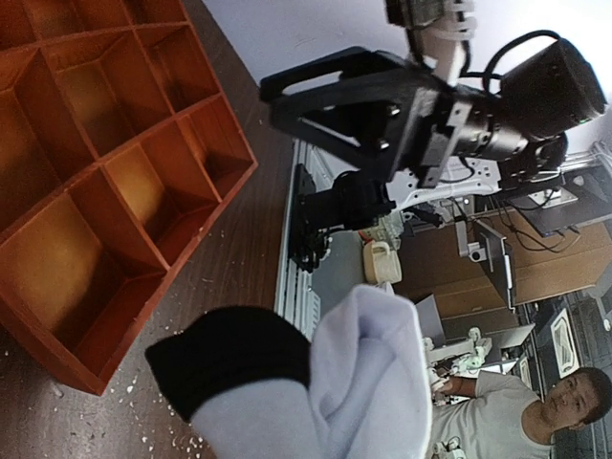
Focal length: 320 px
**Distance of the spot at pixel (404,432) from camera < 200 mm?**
Yes.

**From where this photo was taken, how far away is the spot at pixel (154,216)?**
Approximately 245 mm.

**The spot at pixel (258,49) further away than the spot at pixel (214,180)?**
Yes.

